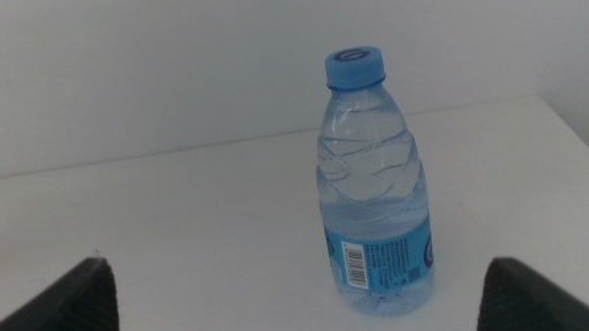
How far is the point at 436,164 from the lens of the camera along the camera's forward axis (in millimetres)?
536

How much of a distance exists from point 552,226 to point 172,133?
39.9 cm

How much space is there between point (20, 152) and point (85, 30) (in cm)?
17.5

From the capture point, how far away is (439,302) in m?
0.383

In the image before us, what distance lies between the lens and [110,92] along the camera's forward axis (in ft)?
2.096

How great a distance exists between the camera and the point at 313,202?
512 millimetres

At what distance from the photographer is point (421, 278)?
0.364 meters

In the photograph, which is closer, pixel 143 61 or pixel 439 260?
pixel 439 260

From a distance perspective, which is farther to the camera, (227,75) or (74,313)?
(227,75)

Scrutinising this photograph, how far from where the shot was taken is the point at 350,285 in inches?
14.38

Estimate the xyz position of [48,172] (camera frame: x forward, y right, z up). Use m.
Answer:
(0.648, -0.271, -0.007)

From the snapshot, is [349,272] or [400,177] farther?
[349,272]

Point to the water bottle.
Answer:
(375, 191)

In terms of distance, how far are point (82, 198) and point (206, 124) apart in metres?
0.156

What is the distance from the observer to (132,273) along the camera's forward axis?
457 millimetres

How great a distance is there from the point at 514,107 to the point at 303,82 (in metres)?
0.215

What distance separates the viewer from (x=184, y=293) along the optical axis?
427 millimetres

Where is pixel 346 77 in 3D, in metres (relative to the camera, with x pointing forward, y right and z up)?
(0.317, 0.028, 0.047)
